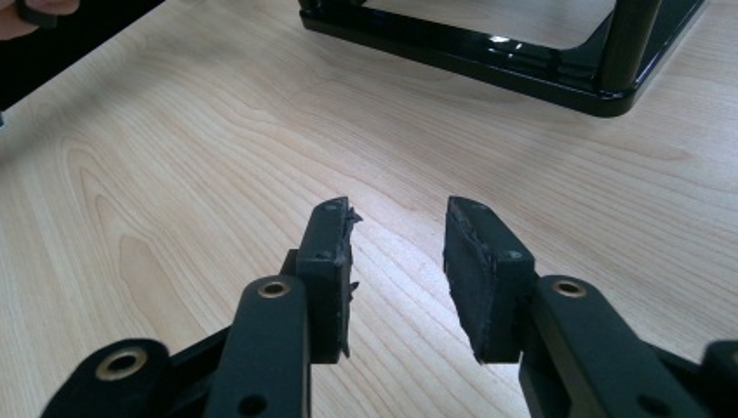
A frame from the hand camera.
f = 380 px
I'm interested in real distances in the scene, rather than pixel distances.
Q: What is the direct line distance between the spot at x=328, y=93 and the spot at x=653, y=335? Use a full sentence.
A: The spot at x=653, y=335 lies at a distance from the spot at x=328, y=93 of about 23.1 cm.
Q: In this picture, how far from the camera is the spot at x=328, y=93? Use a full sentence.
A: The distance from the camera to the spot at x=328, y=93 is 27.4 cm.
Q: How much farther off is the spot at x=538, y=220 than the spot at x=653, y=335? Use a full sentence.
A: Compared with the spot at x=653, y=335, the spot at x=538, y=220 is farther from the lens by 3.7 cm.
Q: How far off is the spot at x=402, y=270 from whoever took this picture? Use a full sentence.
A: Relative to the camera, the spot at x=402, y=270 sits at a depth of 18.1 cm.
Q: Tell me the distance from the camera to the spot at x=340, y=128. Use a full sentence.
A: The depth of the spot at x=340, y=128 is 24.9 cm.
